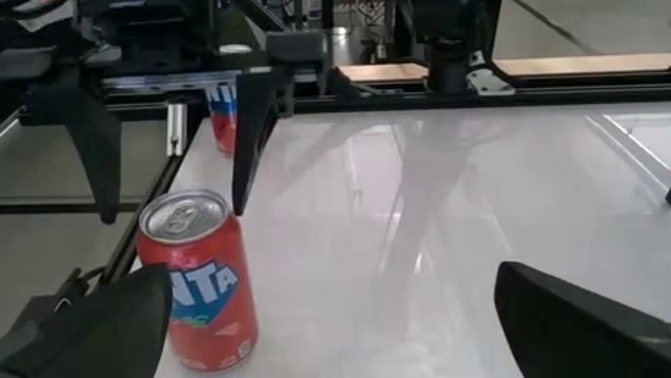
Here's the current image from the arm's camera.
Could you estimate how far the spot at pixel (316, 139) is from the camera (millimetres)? 614 millimetres
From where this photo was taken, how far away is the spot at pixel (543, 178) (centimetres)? 52.8 centimetres
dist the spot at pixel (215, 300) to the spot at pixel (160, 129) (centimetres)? 43.9 centimetres
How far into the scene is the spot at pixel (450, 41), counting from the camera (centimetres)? 65.0 centimetres
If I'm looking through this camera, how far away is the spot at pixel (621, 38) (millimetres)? 3179 millimetres
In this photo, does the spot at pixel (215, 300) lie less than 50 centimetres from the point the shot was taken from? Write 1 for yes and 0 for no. 1
